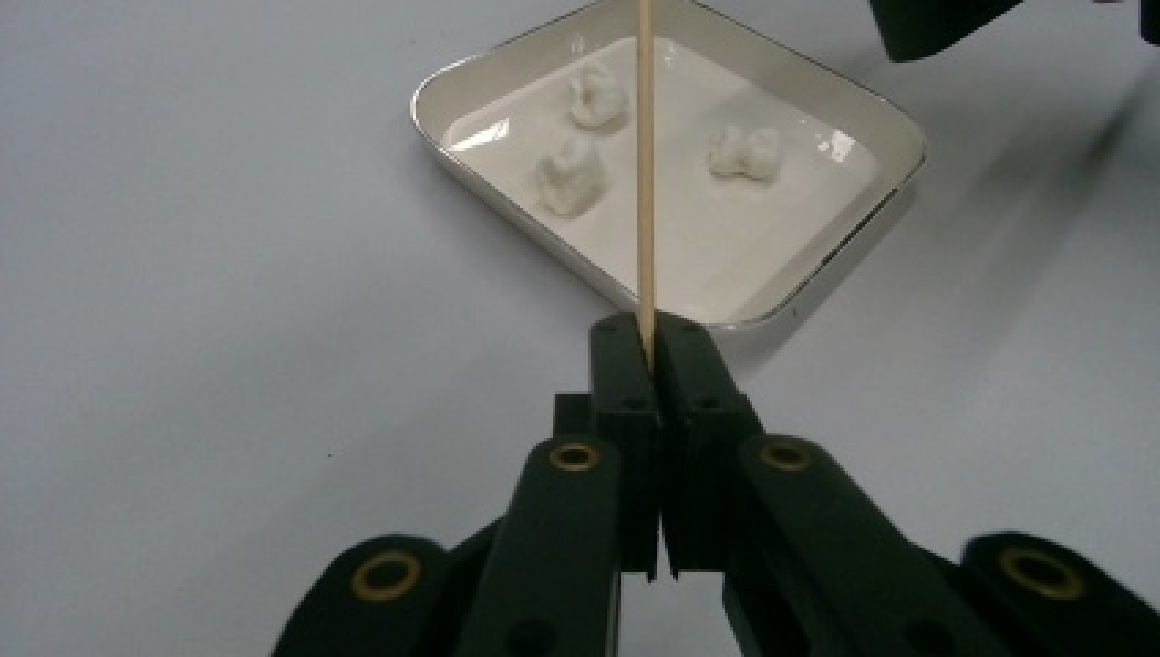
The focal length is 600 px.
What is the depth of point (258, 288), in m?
0.18
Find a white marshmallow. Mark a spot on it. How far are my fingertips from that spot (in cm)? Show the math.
Where the fingertips would meet: pixel (631, 368), depth ≈ 11.4 cm
White marshmallow: pixel (570, 171), depth ≈ 19.2 cm
Ahead = object depth − fingertip depth = 19.2 − 11.4 = 7.8 cm
Right of the fingertips ≈ -1.3 cm
Down from the fingertips ≈ -5.8 cm
Distance = √(ahead² + right² + down²) = √(7.8² + (-1.3)² + (-5.8)²) = 9.8 cm
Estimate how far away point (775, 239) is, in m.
0.21
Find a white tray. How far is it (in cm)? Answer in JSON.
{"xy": [750, 236], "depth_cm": 20.6}
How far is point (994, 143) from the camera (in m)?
0.25
